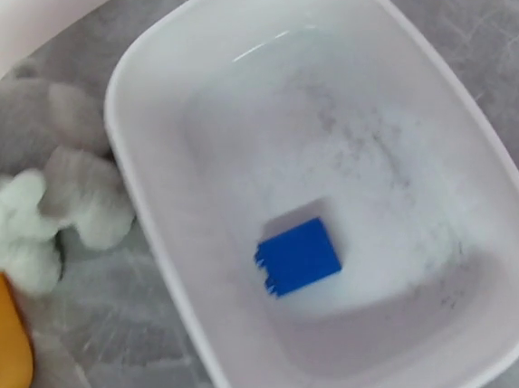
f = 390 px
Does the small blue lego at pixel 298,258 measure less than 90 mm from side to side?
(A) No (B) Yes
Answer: (B) Yes
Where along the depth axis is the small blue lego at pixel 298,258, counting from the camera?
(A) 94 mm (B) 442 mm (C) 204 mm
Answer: (C) 204 mm
